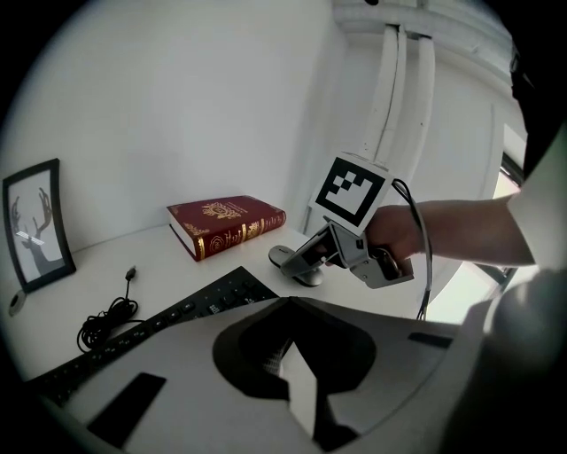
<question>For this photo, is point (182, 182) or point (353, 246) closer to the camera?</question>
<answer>point (353, 246)</answer>
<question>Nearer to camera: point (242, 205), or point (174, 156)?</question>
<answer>point (174, 156)</answer>
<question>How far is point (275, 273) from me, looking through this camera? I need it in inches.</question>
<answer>9.2</answer>
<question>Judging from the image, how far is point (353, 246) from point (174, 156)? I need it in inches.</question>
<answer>15.2</answer>
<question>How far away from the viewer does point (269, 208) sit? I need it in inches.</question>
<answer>15.4</answer>
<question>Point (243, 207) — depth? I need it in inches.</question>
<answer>13.7</answer>
